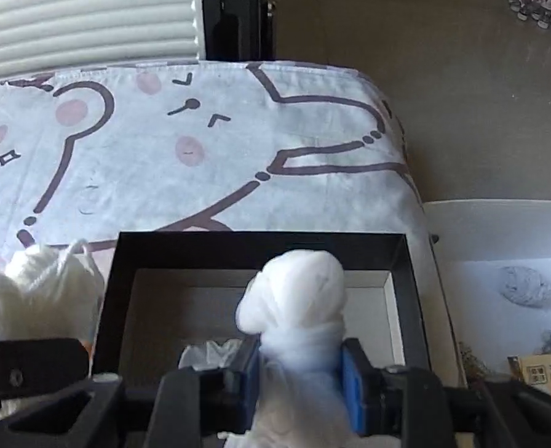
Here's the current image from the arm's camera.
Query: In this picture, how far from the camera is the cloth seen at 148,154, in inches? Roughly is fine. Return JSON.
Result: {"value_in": 18}
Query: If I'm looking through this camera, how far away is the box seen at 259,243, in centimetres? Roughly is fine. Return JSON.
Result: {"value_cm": 32}
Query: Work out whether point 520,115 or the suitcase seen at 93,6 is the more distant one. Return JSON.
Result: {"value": "point 520,115"}
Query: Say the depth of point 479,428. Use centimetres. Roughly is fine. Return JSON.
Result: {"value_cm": 8}
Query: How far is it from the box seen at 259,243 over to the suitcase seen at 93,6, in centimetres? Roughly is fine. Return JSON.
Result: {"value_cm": 40}
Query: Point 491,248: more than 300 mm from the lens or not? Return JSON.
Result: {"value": true}
